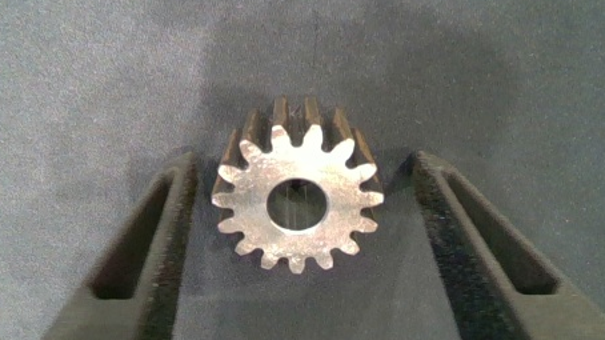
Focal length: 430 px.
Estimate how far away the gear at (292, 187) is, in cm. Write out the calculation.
Physical span ≈ 4.7 cm
Edge pixels: (254, 110), (332, 265)
Span in pixels = √((332 − 254)² + (265 − 110)²) = 174 px
Distance from the camera = focal length × physical span / span in pixels = 430 × 4.7 / 174 = 11.6 cm
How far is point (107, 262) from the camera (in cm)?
8.3
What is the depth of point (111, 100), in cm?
12.3
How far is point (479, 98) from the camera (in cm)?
11.6
